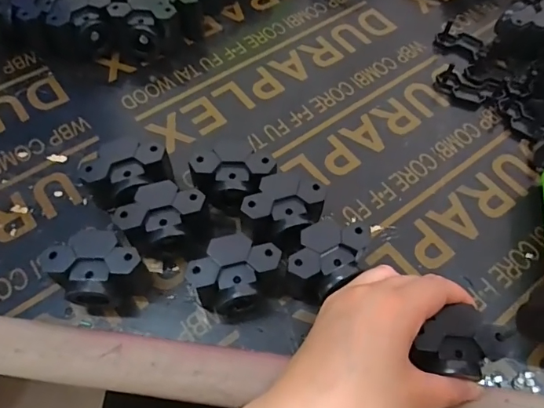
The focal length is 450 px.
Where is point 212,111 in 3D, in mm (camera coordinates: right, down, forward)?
(-51, -78, 380)

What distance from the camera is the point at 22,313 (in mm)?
292

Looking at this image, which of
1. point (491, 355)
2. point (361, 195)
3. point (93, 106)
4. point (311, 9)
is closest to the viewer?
point (491, 355)

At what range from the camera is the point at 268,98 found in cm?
39.0

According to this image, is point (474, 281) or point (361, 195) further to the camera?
point (361, 195)

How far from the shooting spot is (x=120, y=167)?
0.30m

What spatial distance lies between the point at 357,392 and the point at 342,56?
30.7cm

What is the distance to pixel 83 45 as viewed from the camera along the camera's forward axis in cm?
39.1

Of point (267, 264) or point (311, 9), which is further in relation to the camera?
point (311, 9)

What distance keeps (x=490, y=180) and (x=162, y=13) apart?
0.992ft

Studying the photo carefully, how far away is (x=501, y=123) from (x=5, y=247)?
40.0 centimetres

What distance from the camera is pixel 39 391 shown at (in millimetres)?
928

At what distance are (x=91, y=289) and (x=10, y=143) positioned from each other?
168 mm

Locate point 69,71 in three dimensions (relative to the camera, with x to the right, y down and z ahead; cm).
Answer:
(-18.1, -11.8, 40.2)

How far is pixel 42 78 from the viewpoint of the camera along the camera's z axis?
395mm

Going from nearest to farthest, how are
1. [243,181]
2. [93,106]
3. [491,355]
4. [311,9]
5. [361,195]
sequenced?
[491,355] < [243,181] < [361,195] < [93,106] < [311,9]

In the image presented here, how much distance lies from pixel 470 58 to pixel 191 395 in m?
0.37

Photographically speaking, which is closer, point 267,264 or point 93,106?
point 267,264

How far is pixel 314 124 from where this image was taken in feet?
1.24

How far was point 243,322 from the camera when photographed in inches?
11.64

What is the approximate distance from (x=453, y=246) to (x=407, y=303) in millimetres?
111

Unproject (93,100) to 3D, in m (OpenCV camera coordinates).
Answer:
(-0.153, -0.089, 0.385)

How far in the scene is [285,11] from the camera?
0.45 metres
